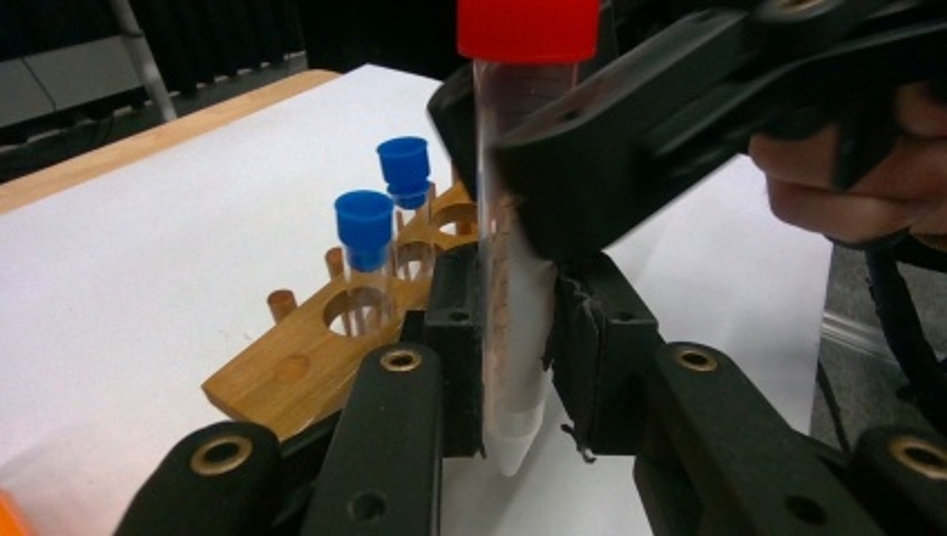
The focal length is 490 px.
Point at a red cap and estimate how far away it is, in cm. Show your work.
Pixel: (510, 30)
Endpoints: (458, 32), (595, 32)
Size in the image = 595 - 458 = 137 px
Real size ~ 1.9 cm
Depth = focal length * real size / size in the image = 490 * 1.9 / 137 = 6.8 cm
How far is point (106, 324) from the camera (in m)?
0.264
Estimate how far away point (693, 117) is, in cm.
7.0
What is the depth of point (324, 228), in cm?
33.3
